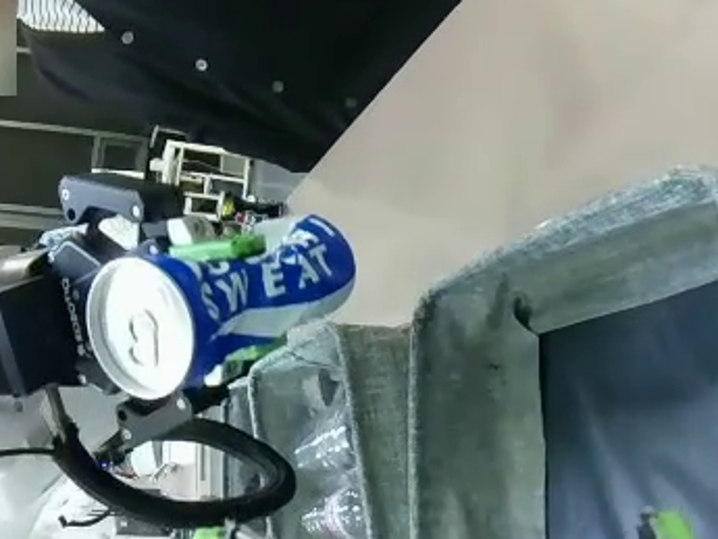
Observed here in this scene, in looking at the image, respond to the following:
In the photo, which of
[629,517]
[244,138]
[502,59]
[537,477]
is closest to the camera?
[629,517]

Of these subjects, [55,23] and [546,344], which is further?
[55,23]

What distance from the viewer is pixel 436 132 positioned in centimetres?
72.1

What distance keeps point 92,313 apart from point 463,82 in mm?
476

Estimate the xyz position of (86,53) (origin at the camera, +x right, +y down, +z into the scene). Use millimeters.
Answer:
(-376, -298, 955)

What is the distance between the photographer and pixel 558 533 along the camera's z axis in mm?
465

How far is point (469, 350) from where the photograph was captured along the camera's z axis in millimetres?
531

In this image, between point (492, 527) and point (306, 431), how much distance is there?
384 mm

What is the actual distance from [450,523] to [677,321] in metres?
0.213

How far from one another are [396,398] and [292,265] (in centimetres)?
29.9

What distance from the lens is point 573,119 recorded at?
51.0 cm

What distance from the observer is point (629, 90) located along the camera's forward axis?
452 mm

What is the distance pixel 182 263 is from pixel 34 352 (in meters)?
0.119

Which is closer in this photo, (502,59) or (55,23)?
(502,59)

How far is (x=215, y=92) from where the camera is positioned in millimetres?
1020

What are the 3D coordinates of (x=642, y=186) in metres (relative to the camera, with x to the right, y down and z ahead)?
(0.124, -0.038, 0.313)

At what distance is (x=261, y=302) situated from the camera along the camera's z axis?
30.3cm

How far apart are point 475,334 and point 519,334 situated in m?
0.032

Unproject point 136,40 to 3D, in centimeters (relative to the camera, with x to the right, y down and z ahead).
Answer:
(-29.8, -30.5, 93.9)

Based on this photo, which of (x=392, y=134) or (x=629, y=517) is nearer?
(x=629, y=517)

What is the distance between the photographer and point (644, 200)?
31.9cm

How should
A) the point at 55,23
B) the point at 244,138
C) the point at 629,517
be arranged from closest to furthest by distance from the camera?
the point at 629,517, the point at 55,23, the point at 244,138

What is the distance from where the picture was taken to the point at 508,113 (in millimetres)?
596
